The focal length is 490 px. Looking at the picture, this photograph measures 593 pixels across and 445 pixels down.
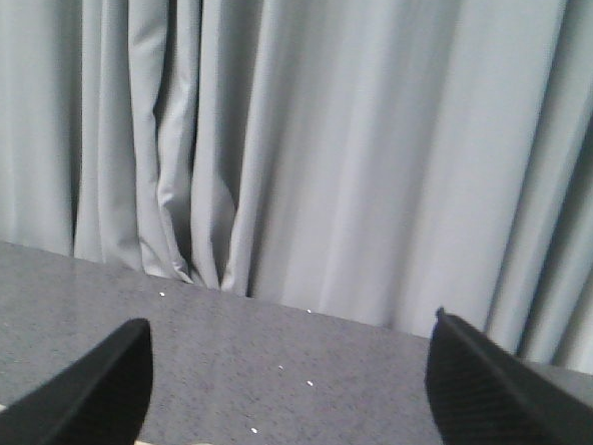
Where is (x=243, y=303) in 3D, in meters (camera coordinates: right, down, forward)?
(-0.077, 0.118, 0.720)

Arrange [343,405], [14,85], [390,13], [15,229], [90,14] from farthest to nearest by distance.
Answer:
1. [15,229]
2. [14,85]
3. [90,14]
4. [390,13]
5. [343,405]

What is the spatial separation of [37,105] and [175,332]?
38.6 cm

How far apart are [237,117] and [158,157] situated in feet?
0.41

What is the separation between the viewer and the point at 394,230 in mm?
678

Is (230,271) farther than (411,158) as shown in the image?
Yes

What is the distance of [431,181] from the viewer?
66.5 cm

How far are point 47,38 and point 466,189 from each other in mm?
607

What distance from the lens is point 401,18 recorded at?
0.59 meters

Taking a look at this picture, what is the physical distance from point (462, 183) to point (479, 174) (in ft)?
0.08

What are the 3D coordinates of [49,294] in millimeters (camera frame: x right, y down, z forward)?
(-334, 97, 672)

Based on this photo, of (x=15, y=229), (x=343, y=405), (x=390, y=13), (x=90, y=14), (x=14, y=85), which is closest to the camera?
(x=343, y=405)

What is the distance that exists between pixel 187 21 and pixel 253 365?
0.44 m

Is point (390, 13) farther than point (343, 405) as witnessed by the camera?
Yes

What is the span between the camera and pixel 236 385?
54.8 cm

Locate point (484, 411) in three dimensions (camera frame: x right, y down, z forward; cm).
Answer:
(3.4, 3.4, 9.0)

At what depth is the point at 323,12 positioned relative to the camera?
2.050ft

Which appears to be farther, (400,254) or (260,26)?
(400,254)

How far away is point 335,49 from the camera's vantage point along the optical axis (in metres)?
0.64

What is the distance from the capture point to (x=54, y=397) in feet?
0.26

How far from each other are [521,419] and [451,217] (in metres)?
0.61

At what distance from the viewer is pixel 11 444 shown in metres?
0.07

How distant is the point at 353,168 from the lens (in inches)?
25.54
